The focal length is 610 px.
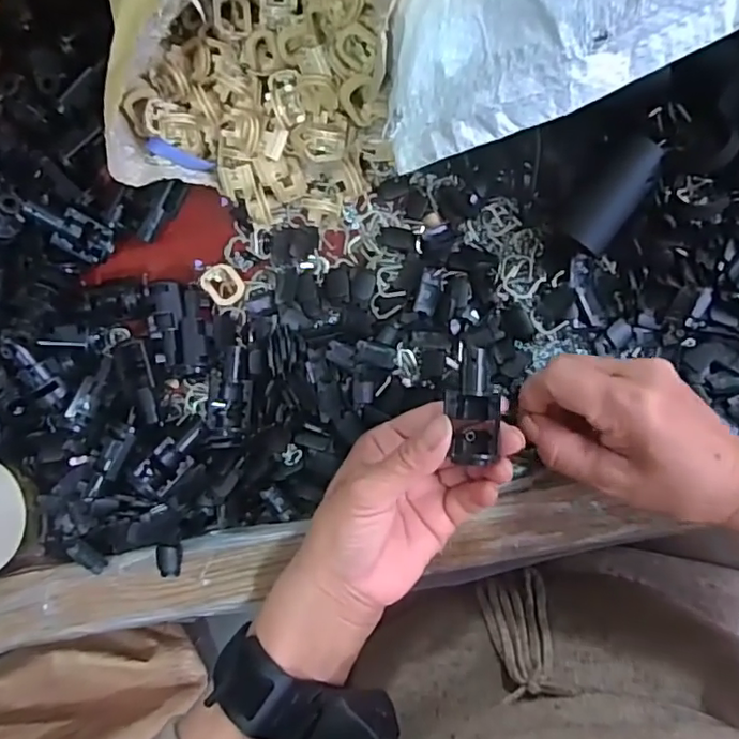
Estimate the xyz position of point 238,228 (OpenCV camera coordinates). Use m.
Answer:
(-0.084, -0.090, 0.392)

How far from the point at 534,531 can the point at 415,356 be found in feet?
0.406

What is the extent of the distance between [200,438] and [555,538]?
21.9 centimetres

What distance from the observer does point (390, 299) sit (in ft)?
1.215

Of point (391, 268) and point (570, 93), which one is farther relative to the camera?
point (391, 268)

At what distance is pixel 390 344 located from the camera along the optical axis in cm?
37.2

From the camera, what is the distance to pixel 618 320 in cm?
35.3

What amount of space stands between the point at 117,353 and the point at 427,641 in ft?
0.879

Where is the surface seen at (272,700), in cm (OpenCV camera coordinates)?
(-4.7, 16.0, 29.6)

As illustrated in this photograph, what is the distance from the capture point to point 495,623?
0.375m

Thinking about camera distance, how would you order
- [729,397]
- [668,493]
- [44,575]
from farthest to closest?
[44,575], [729,397], [668,493]

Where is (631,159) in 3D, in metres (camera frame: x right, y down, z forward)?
(0.137, -0.110, 0.319)

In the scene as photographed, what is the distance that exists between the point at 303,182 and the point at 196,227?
0.079 metres

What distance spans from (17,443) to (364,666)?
269 mm

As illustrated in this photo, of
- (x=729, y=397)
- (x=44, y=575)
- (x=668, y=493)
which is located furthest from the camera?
(x=44, y=575)

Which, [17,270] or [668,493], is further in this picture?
[17,270]

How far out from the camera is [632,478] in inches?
10.89

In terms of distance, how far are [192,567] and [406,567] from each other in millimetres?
147

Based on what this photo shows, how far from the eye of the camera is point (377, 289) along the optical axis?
371 mm

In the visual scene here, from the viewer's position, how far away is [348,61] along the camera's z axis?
347 mm

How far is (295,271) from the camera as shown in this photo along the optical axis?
1.245 feet

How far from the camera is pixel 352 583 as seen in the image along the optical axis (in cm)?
29.4

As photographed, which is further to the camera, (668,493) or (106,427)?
(106,427)
